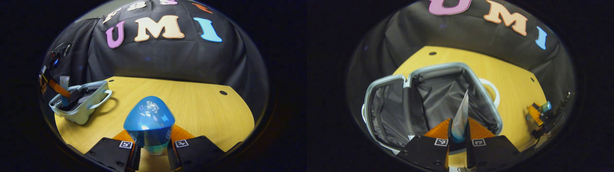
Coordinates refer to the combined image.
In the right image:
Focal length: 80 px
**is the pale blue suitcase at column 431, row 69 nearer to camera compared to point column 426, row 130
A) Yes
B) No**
B) No

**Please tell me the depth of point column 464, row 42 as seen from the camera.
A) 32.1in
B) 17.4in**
B) 17.4in

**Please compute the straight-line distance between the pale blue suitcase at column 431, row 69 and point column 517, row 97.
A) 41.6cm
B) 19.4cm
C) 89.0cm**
A) 41.6cm

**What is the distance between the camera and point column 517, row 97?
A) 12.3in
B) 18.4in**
A) 12.3in

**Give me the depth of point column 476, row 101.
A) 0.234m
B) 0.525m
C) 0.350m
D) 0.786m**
A) 0.234m

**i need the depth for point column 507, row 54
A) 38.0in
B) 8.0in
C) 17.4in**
C) 17.4in

